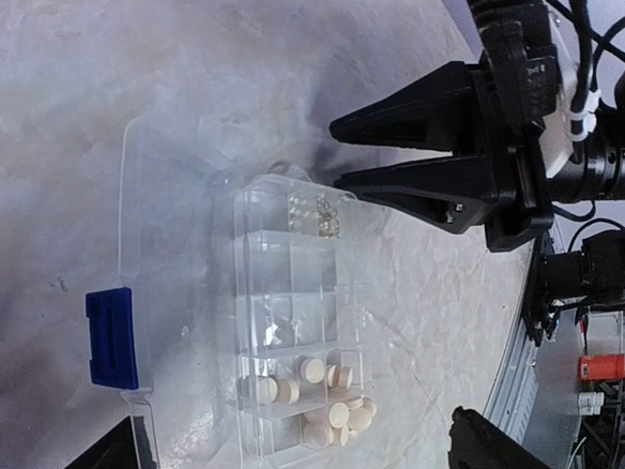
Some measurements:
The blue latch is placed, relative to the pill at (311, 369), to the left in this shot.
Relative to the blue latch, the pill in camera depth is farther.
best vertical move in the frame to get away from the blue latch: down
